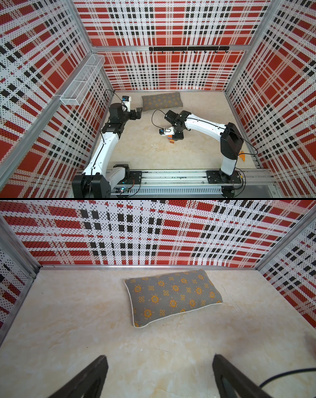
Relative to the gripper, the grey flowered pillow at <172, 297> is on the right.
The grey flowered pillow at <172, 297> appears at a camera distance of 37.3 centimetres.
